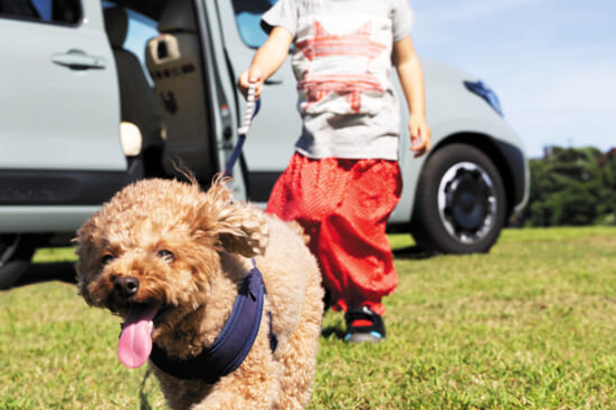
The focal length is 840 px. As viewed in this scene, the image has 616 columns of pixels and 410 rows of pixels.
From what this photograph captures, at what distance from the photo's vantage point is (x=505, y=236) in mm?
12662

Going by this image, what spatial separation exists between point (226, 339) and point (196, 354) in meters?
0.08

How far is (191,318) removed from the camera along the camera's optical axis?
78.2 inches

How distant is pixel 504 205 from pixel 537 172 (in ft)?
161

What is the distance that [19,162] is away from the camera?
5272mm

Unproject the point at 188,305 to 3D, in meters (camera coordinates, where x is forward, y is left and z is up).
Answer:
(1.91, 0.27, -0.23)

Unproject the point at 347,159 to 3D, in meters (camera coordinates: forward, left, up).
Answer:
(3.54, -0.16, 0.19)

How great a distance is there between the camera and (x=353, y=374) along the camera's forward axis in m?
3.20

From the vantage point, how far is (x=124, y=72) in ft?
22.2

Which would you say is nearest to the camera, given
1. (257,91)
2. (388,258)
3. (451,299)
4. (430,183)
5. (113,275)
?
(113,275)

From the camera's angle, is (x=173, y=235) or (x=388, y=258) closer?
(x=173, y=235)

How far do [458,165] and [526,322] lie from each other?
2.96 meters

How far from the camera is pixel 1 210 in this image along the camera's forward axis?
5233 mm

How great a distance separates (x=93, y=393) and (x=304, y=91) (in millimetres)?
1491

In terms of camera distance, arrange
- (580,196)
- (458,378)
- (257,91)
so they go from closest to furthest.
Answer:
(257,91), (458,378), (580,196)

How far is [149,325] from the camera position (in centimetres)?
182

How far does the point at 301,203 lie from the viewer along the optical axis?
354 cm

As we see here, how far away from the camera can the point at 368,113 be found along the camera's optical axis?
3.53 meters

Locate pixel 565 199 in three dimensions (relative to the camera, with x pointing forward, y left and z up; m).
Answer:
(52.66, -15.67, 0.37)

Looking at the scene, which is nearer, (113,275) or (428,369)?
(113,275)

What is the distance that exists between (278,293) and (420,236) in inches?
198

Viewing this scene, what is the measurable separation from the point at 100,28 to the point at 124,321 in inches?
162
